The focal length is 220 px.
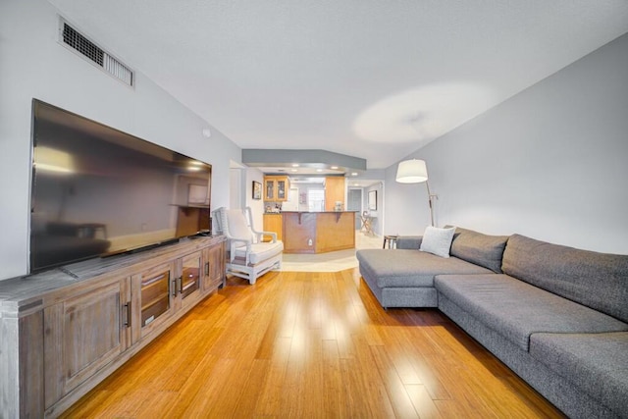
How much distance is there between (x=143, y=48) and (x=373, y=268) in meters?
2.89

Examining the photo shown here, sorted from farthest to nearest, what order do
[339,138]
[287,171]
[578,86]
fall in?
1. [287,171]
2. [339,138]
3. [578,86]

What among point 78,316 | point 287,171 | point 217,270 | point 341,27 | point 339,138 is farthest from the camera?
point 287,171

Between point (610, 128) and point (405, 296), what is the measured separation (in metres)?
2.10

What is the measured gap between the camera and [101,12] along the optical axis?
4.62 feet

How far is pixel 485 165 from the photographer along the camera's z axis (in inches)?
113

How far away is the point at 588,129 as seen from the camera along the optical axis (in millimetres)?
1776

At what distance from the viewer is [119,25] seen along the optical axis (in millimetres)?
1507

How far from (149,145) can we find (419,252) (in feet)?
10.8

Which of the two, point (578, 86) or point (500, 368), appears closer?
point (500, 368)

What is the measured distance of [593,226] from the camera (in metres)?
1.76

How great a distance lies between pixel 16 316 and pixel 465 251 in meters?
3.54

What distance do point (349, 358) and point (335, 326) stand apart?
0.44 metres

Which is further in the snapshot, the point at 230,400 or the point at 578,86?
the point at 578,86

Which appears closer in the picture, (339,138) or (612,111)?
(612,111)

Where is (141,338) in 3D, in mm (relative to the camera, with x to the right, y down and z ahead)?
(-1265, 944, 1624)

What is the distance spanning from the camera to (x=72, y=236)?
1271mm

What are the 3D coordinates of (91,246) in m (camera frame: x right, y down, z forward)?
(-1.39, 0.23, 1.38)

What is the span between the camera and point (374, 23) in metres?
1.46

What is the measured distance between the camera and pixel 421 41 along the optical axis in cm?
163

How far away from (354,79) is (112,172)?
2.13 metres

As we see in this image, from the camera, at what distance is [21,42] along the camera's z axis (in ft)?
3.97

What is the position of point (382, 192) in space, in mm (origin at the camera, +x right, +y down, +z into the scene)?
(2262, -553, 7332)
